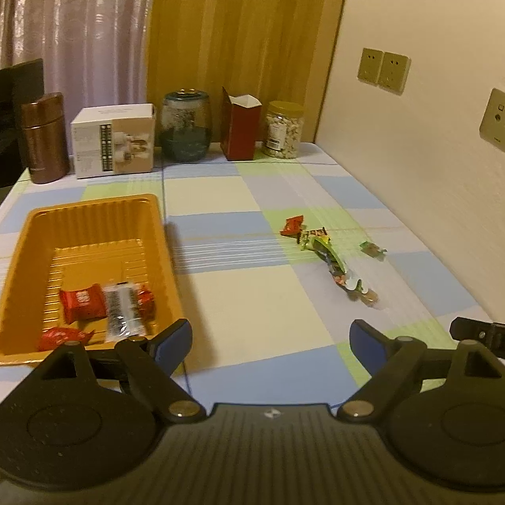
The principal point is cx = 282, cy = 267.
how far is the nut jar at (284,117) from the camera along each axis (x forward, y left, z up)? give three numbers in centimetres. Answer: 69.3, -3.5, 33.6
Estimate the camera-relative 3D coordinates of the socket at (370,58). Units: centimetres. Axes: x forward, y left, z up. Answer: 58.4, -24.4, 47.1
